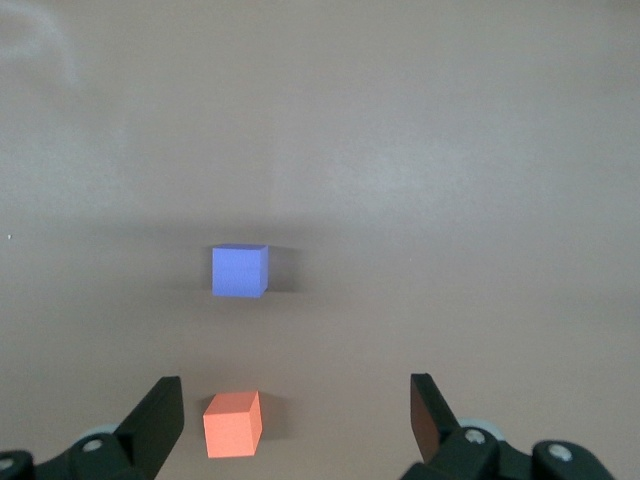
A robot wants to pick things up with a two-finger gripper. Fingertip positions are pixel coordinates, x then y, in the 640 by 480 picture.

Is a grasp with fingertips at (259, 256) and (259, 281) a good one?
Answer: No

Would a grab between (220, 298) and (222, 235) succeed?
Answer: Yes

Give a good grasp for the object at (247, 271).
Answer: [[210, 271], [274, 264]]

